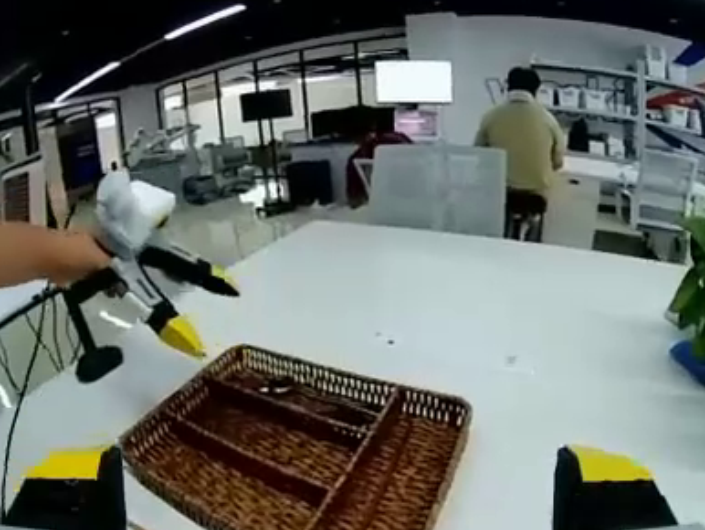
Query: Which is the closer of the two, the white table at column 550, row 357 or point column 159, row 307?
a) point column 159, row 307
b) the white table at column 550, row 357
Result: a
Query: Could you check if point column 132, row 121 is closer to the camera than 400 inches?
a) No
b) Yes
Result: b
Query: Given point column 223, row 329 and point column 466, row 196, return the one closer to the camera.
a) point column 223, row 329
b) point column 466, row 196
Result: a
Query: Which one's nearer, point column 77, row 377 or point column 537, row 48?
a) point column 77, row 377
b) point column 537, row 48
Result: a
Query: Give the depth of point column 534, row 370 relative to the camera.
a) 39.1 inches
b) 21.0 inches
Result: b
